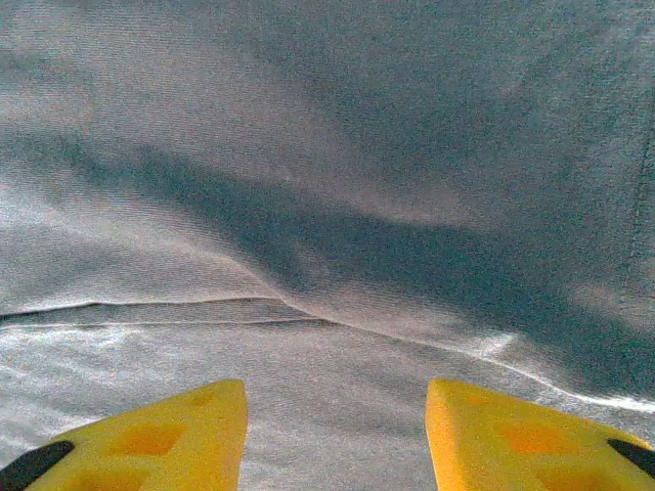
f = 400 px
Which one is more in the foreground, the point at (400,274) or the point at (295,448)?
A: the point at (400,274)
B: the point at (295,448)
A: the point at (400,274)
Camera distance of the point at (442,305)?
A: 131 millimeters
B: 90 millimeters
A: 131 millimeters
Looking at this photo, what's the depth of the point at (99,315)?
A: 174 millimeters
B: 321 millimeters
A: 174 millimeters
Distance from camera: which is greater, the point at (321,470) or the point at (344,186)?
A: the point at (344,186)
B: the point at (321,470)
B: the point at (321,470)
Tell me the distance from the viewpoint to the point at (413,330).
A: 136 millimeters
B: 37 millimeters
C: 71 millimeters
A: 136 millimeters
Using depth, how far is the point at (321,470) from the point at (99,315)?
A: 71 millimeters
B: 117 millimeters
B: 117 millimeters
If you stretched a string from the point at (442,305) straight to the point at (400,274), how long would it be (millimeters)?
17 millimeters
